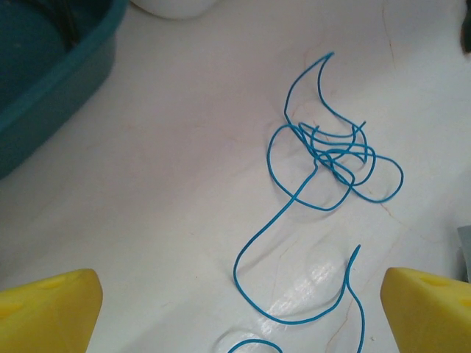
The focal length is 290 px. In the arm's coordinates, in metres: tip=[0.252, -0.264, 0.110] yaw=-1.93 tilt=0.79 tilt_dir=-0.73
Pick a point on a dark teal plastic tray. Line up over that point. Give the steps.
Dark teal plastic tray: at (46, 80)
Going straight down, the gripper lands at: (189, 271)
Error right in the image ≈ -0.072 m
Error up in the image ≈ 0.077 m
Image right, in the arm's axes = (cos(yaw), sin(yaw)) = (cos(-1.93), sin(-1.93)) = (-0.352, -0.936)
Image up, in the arm's axes = (-sin(yaw), cos(yaw)) = (0.936, -0.352)
Move = error right * image right + error up * image up = -0.072 * (-0.352, -0.936) + 0.077 * (0.936, -0.352) = (0.097, 0.040) m
Target = tip + move = (0.252, -0.264) + (0.097, 0.040) = (0.349, -0.224) m
Distance to move = sqrt(0.097^2 + 0.040^2) = 0.105 m
Lined up before moving (within 0.02 m)? 0.105 >= 0.02, so no
